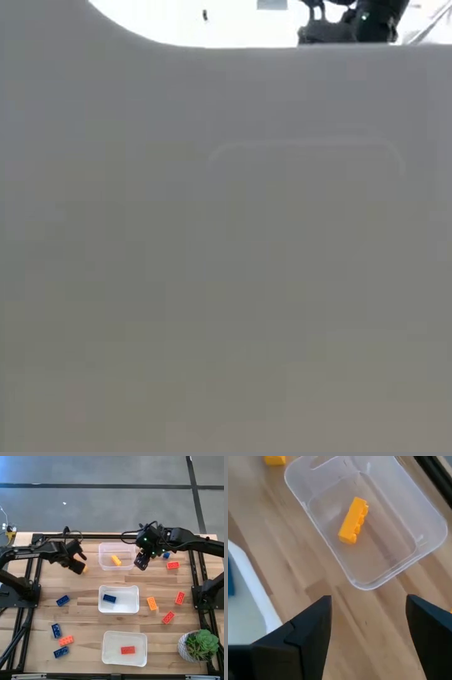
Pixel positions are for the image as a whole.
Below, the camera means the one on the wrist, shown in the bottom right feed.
Q1. If the end effector wanted to touch the yellow block located at (352, 520), how should it shift along each of its own axes? Measure in centimetres. A rough figure will do.
A1. 1 cm left / 2 cm up / 21 cm forward

